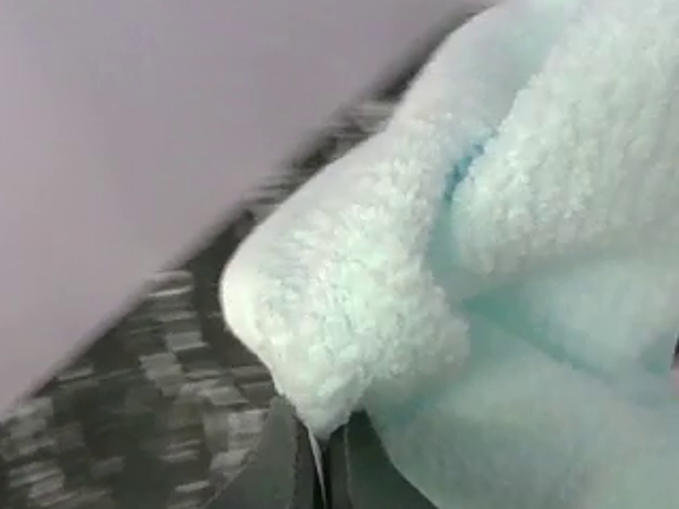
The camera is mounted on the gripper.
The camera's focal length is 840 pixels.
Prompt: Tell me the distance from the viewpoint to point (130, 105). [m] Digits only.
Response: 0.640

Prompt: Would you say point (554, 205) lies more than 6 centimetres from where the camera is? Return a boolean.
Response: true

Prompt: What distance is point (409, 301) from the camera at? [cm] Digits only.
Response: 12.1

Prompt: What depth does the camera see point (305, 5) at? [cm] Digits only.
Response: 63.9

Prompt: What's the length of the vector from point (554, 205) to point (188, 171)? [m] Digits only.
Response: 0.614

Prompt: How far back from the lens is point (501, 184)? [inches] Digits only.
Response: 5.0

